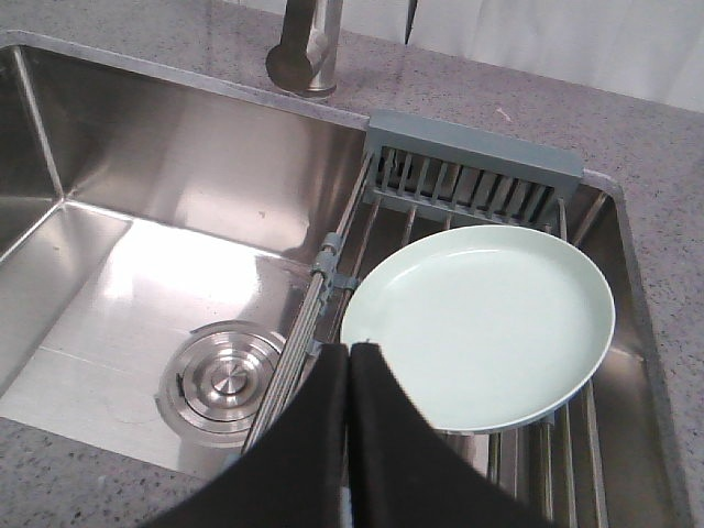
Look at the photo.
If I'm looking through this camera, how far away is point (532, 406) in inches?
12.9 in
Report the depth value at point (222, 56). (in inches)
21.9 in
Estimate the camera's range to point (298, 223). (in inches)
23.7 in
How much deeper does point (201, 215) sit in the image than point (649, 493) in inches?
12.7 in
